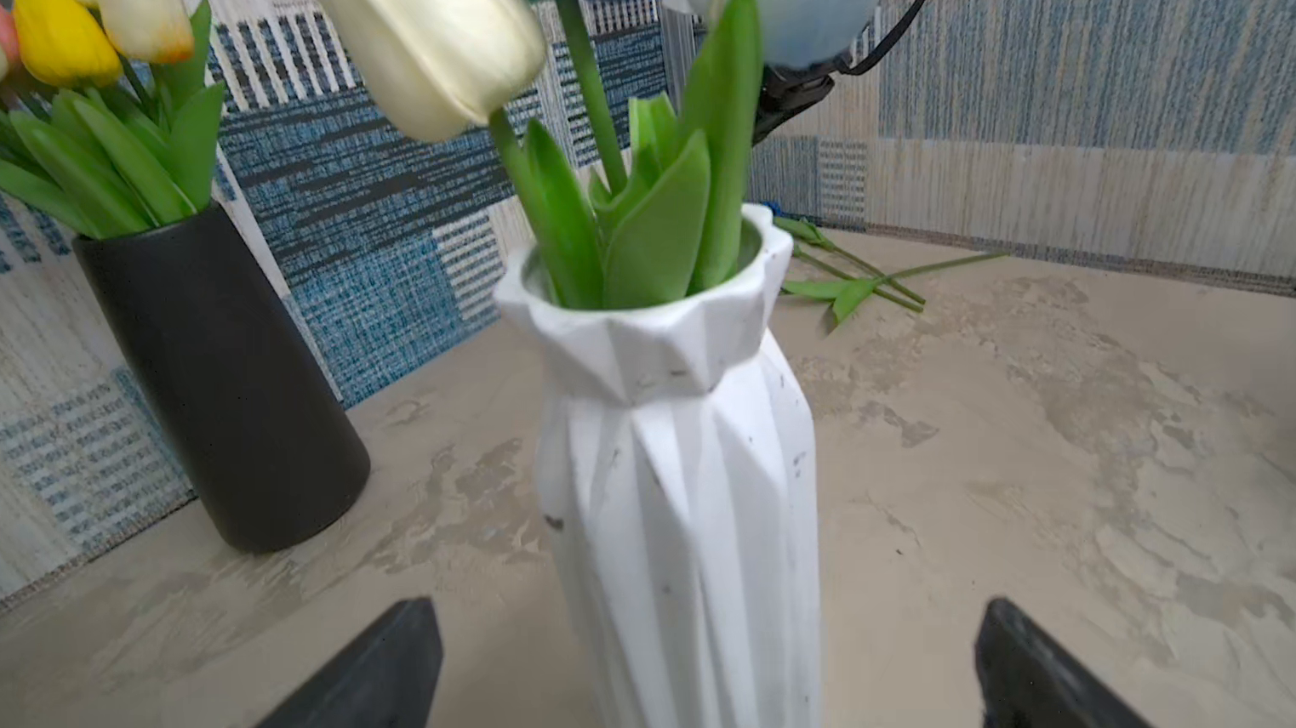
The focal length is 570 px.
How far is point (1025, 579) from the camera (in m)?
0.316
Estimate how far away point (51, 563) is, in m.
0.423
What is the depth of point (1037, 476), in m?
0.373
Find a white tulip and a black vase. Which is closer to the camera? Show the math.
White tulip: at (435, 21), depth: about 10.1 cm
Black vase: at (253, 418), depth: about 36.4 cm
Comparison: 10.1 < 36.4
Answer: white tulip
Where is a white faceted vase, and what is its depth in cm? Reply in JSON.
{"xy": [678, 454], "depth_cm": 12.7}
